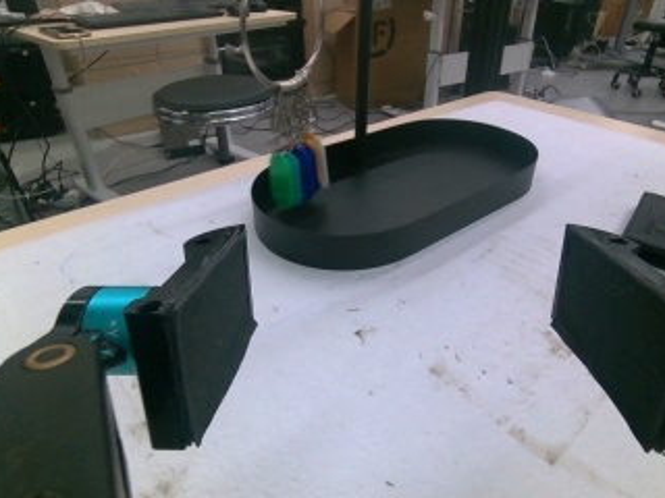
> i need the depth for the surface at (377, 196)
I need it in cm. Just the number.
41.3
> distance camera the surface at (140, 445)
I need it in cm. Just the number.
21.2
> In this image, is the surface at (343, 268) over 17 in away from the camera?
Nope.
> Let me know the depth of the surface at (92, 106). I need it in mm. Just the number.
1625
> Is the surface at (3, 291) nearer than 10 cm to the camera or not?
Nope.
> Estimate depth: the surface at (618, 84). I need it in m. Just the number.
3.092
